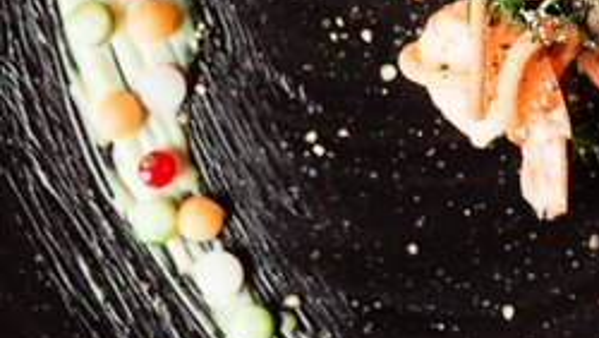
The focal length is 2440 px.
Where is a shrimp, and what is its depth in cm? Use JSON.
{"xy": [504, 94], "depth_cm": 56.8}
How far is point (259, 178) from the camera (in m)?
0.605
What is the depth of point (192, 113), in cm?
60.8
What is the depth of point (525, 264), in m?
0.595
